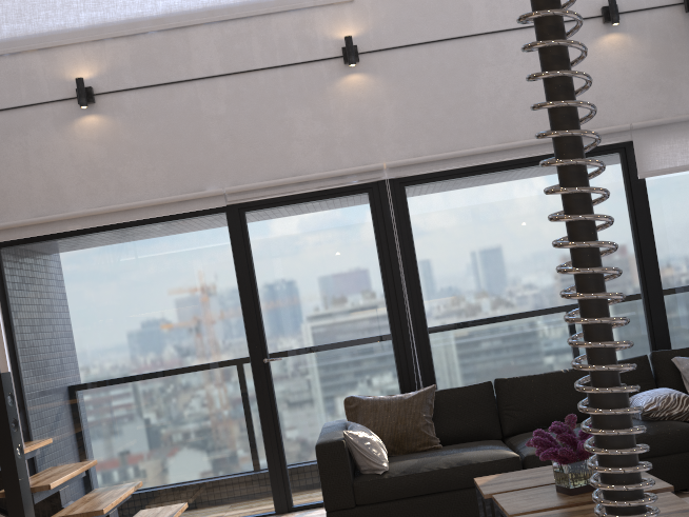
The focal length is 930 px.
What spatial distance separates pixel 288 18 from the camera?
6184 mm

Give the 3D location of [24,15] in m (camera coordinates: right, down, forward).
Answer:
(-2.04, -1.54, 6.22)

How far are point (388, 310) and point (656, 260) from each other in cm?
180

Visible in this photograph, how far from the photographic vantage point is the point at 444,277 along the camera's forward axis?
20.1ft

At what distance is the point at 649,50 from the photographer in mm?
6106

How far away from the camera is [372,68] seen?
6147mm

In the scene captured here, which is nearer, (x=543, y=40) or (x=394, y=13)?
(x=543, y=40)

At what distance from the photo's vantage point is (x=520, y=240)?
20.1ft

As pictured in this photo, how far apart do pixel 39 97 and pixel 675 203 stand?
4.19 m

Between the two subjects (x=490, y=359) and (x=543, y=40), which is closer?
(x=543, y=40)

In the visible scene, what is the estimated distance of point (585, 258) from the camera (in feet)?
1.13

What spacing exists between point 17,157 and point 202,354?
172 centimetres

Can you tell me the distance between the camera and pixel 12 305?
20.3 ft

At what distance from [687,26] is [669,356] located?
2194 millimetres

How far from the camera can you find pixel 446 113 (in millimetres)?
6116

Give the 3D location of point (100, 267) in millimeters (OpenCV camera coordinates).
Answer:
(-1585, 67, 6187)

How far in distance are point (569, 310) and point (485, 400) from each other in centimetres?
101

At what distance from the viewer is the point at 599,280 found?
1.13 ft

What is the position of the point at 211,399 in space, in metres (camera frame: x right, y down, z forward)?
(-0.87, 0.93, 6.12)

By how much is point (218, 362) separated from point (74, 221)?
129cm

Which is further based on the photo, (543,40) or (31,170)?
(31,170)
